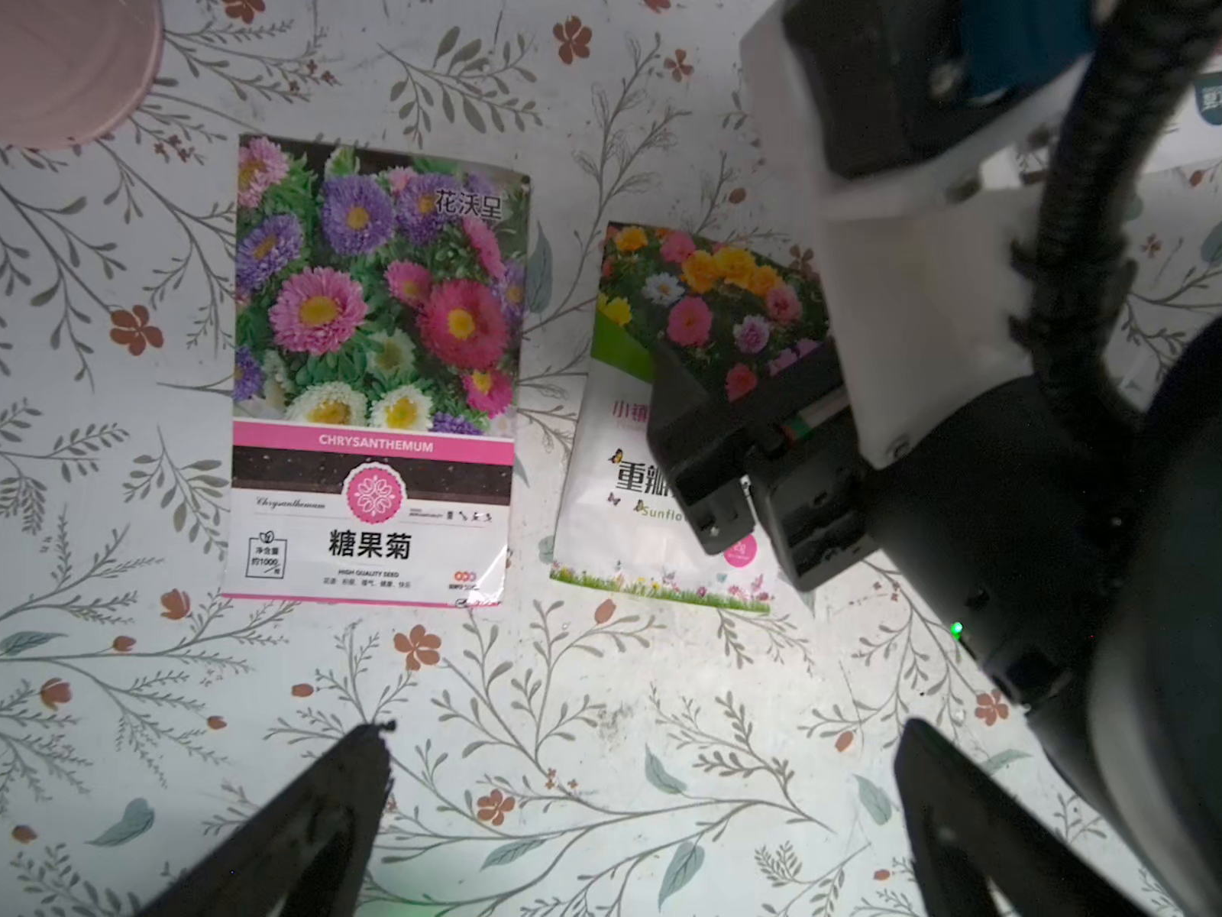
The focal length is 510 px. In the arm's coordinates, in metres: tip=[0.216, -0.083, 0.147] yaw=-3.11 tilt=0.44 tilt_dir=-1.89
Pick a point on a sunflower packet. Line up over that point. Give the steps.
Sunflower packet: pixel (690, 294)
Where the gripper would land: (583, 559)
Error right in the picture ≈ 0.046 m
Error up in the picture ≈ 0.109 m
Picture right, in the arm's axes = (cos(yaw), sin(yaw)) = (cos(-3.11), sin(-3.11)) = (-1.000, -0.032)
Picture up, in the arm's axes = (-sin(yaw), cos(yaw)) = (0.032, -1.000)
Move = error right × picture right + error up × picture up = 0.046 × (-1.000, -0.032) + 0.109 × (0.032, -1.000) = (-0.043, -0.110) m
New position = tip + move = (0.216, -0.083) + (-0.043, -0.110) = (0.173, -0.193) m
Length of the move = √((-0.043)² + (-0.110)²) = 0.118 m
Lined up to begin with (within 0.02 m)? 0.118 ≥ 0.02, so no
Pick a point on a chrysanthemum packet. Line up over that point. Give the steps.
Chrysanthemum packet: pixel (380, 243)
Where the gripper would land: (583, 559)
Error right in the picture ≈ -0.082 m
Error up in the picture ≈ 0.127 m
Picture right, in the arm's axes = (cos(yaw), sin(yaw)) = (cos(-3.11), sin(-3.11)) = (-1.000, -0.032)
Picture up, in the arm's axes = (-sin(yaw), cos(yaw)) = (0.032, -1.000)
Move = error right × picture right + error up × picture up = -0.082 × (-1.000, -0.032) + 0.127 × (0.032, -1.000) = (0.086, -0.124) m
New position = tip + move = (0.216, -0.083) + (0.086, -0.124) = (0.302, -0.207) m
Length of the move = √(0.086² + (-0.124)²) = 0.151 m
Lined up to begin with (within 0.02 m)? 0.151 ≥ 0.02, so no
